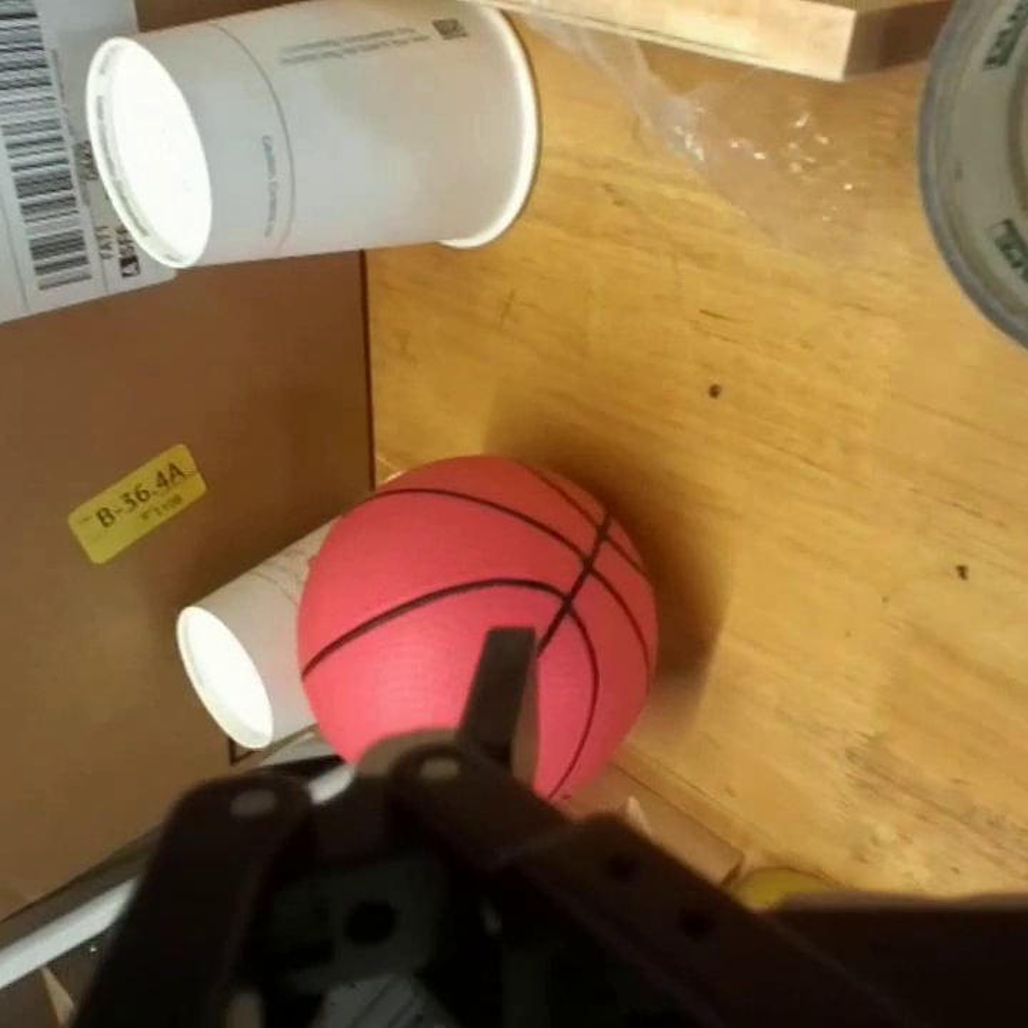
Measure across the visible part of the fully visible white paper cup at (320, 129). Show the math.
Physical size: about 13.0 cm
Edges: (92, 146), (538, 113)
Size in pixels = sqrt((538 - 92)^2 + (146 - 113)^2) = 447 px
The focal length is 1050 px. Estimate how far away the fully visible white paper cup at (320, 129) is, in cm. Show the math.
Depth = focal length * physical size / size in pixels = 1050 * 13.0 / 447 = 30.5 cm
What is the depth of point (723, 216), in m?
0.301
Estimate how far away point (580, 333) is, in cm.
35.4
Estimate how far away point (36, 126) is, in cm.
29.6
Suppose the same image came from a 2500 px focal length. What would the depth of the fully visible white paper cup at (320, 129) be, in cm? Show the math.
Depth = focal length * physical size / size in pixels = 2500 * 13.0 / 447 = 72.7 cm
